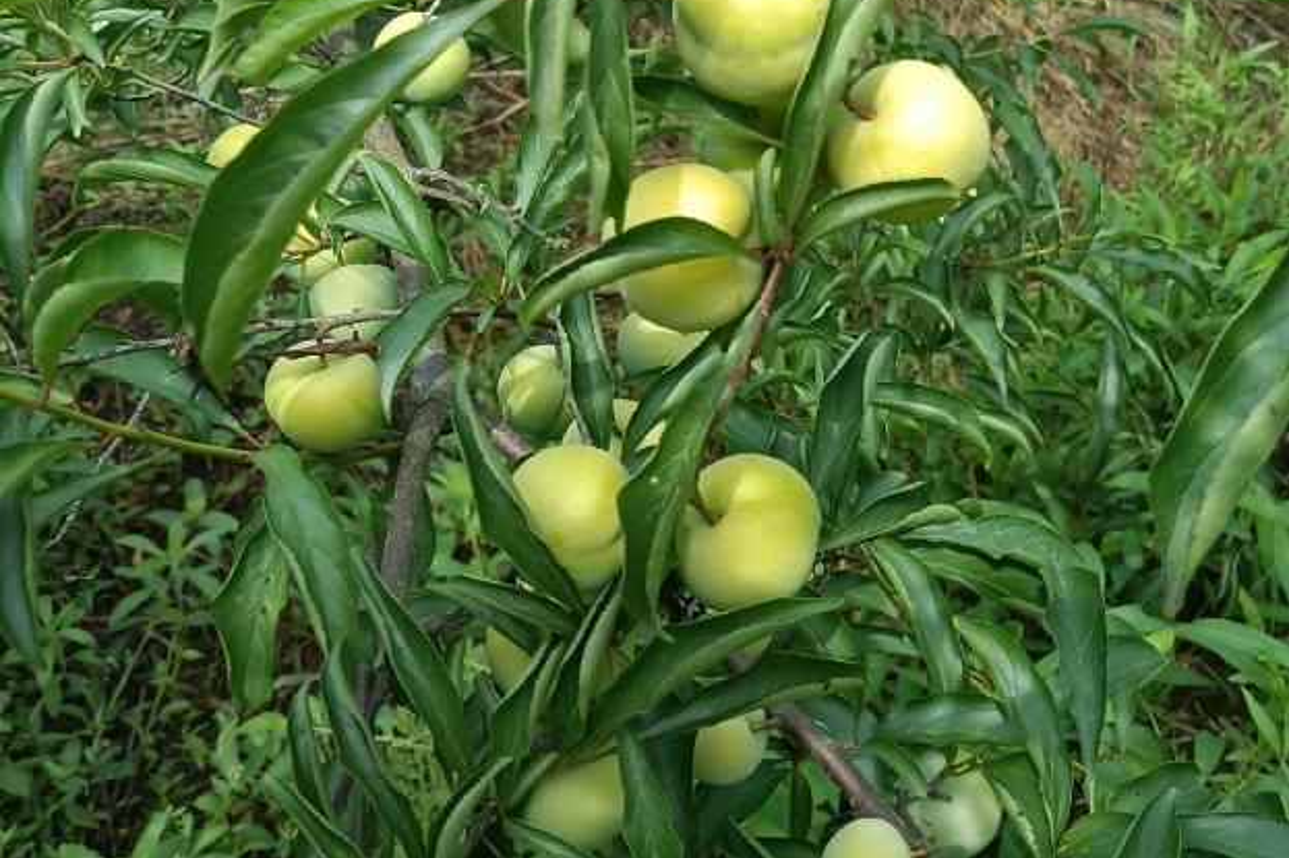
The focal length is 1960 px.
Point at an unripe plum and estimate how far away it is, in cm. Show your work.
Location: (698, 273)
Edge pixels: (685, 164), (696, 329)
Apparent size = sqrt((696 - 685)**2 + (329 - 164)**2) = 165 px
Actual size ~ 4.5 cm
Distance = focal length * actual size / apparent size = 1960 * 4.5 / 165 = 53.5 cm
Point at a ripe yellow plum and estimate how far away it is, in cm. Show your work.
Location: (750, 532)
Edge pixels: (714, 608), (783, 462)
Apparent size = sqrt((783 - 714)**2 + (608 - 462)**2) = 161 px
Actual size ~ 4.8 cm
Distance = focal length * actual size / apparent size = 1960 * 4.8 / 161 = 58.4 cm
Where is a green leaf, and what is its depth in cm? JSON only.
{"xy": [1252, 391], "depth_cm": 45.5}
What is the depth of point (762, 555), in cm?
58.1
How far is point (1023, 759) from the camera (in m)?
0.67
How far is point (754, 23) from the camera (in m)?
0.51
